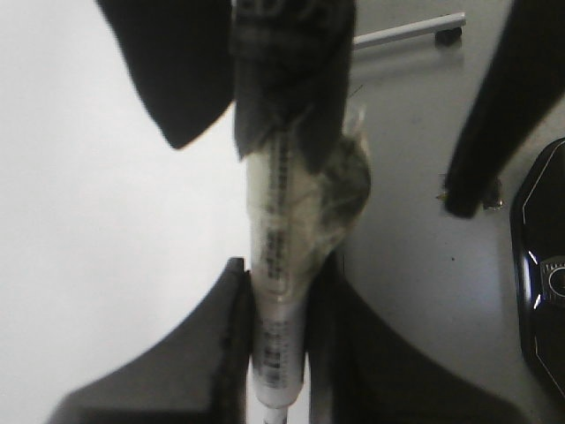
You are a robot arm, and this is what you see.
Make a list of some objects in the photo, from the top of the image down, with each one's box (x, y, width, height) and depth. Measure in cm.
1. metal rod: [353, 11, 113, 38]; 93.2 cm
2. black plastic case: [510, 139, 55, 264]; 81.6 cm

